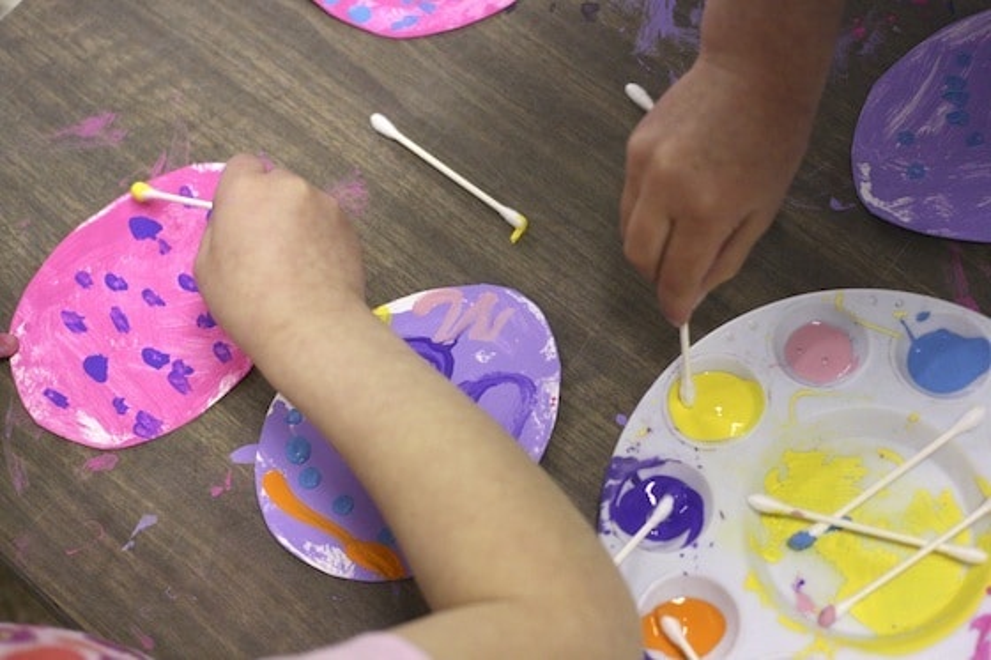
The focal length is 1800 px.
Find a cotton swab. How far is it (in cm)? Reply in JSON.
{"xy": [864, 529], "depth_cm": 53.0}
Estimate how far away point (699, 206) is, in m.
0.501
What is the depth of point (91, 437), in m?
0.574
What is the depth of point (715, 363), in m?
0.557
